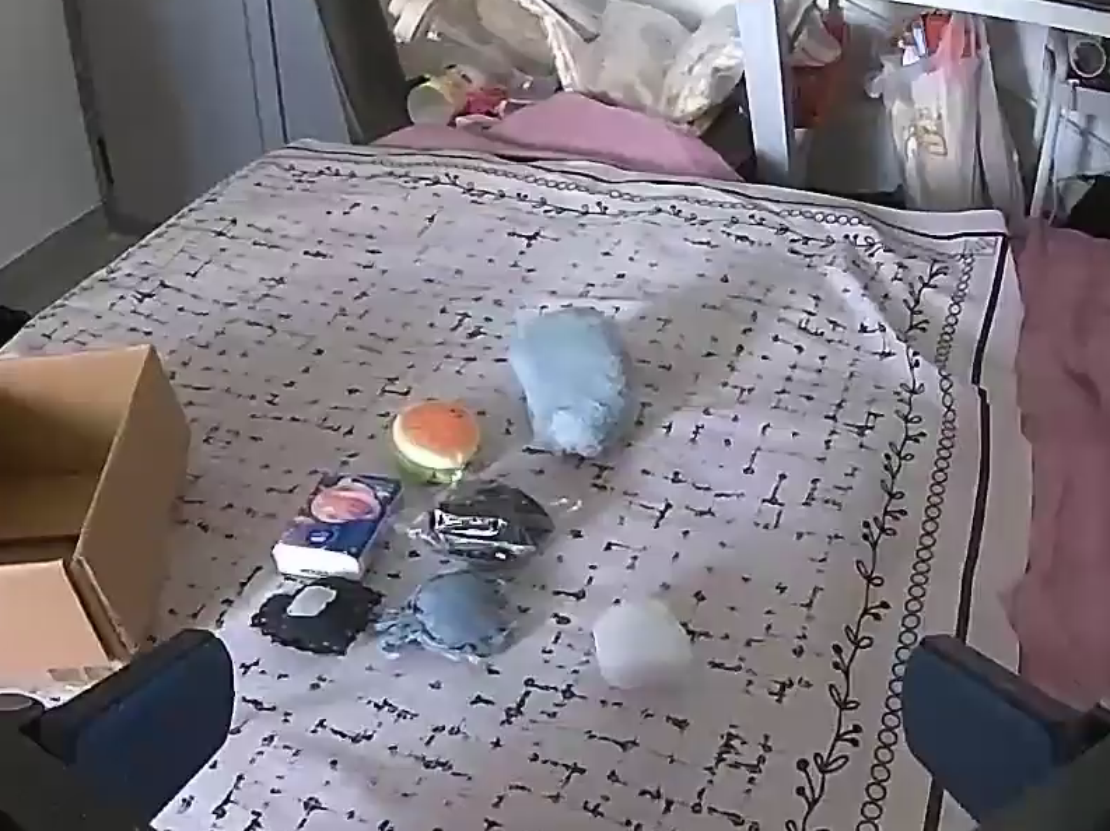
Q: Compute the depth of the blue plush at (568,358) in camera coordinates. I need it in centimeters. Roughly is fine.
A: 62 centimeters
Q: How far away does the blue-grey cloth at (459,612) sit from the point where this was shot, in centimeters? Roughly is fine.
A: 52 centimeters
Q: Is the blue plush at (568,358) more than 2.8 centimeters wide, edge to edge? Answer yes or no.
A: Yes
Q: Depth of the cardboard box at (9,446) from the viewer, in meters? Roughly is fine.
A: 0.64 meters
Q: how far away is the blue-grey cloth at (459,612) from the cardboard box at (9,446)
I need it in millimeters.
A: 355 millimeters
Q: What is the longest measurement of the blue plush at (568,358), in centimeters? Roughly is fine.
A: 9 centimeters
